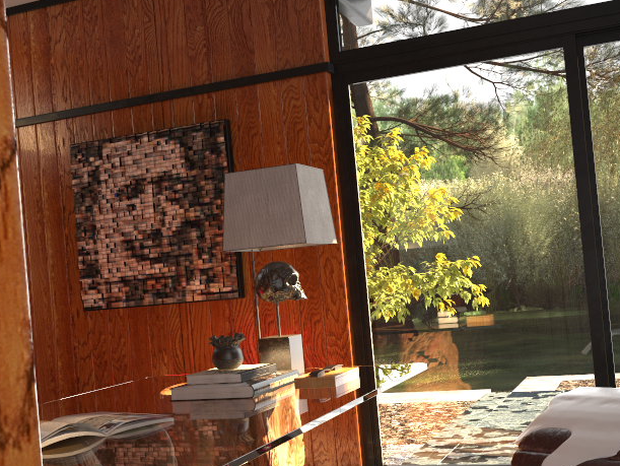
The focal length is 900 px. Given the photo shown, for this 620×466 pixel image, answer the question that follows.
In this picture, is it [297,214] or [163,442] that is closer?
[163,442]

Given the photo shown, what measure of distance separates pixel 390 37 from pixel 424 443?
1.88 metres

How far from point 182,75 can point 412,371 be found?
86.4 inches

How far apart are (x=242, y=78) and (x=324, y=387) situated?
207cm

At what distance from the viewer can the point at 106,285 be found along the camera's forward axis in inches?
180

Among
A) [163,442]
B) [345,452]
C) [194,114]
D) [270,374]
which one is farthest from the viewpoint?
[194,114]

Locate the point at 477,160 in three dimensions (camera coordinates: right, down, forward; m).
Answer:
(0.75, -0.32, 4.06)

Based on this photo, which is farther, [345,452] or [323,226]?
[345,452]

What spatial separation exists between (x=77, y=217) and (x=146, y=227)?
1.39 feet

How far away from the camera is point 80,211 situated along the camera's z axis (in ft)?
15.2

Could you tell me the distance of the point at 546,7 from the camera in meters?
3.96

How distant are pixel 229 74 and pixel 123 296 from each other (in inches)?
48.6

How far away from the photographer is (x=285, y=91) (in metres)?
4.31

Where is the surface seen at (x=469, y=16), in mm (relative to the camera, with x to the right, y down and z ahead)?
(713, -968, 4081)

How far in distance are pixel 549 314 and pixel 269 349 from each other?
1.41m

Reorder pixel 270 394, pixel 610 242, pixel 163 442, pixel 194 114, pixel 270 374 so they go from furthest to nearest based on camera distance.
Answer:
pixel 194 114
pixel 610 242
pixel 270 374
pixel 270 394
pixel 163 442

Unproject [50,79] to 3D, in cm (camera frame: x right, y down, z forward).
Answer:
(-138, -82, 480)

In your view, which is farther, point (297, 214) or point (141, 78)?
point (141, 78)

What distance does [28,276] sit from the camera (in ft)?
15.8

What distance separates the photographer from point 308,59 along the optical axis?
4.27m

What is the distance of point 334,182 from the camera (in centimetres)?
421

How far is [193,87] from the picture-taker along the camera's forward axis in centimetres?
447

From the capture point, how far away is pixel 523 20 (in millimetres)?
3978
